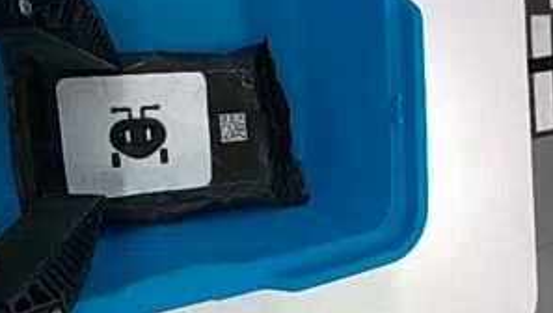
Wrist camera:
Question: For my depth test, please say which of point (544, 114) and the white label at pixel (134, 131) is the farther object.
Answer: Point (544, 114).

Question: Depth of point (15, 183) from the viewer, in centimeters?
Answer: 18.2 centimeters.

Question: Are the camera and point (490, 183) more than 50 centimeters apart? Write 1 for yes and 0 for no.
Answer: 0

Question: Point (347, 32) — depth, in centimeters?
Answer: 20.9 centimeters.

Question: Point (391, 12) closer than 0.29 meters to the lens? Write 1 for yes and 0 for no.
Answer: 1

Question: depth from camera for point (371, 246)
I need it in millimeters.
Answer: 190 millimeters.

